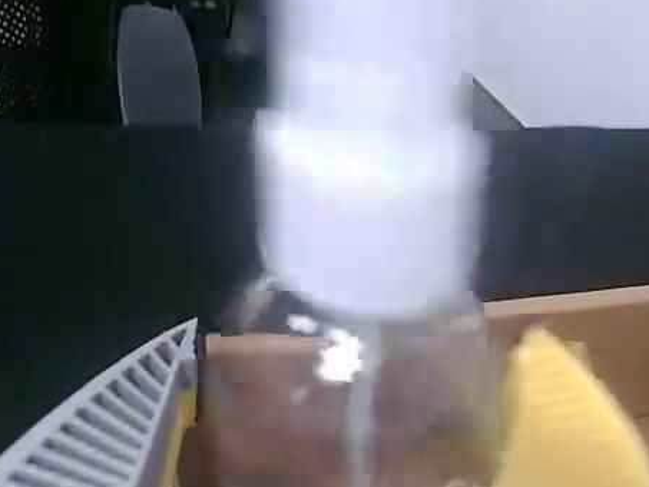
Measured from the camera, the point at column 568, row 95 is 0.99 m away.
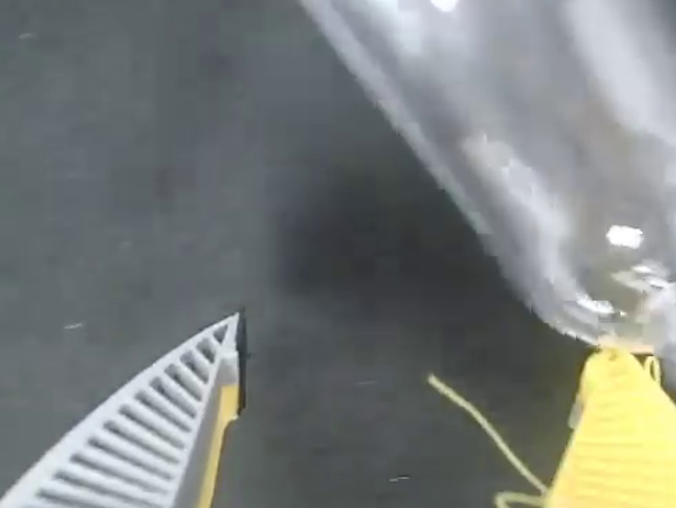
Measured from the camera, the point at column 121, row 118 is 0.13 m away.
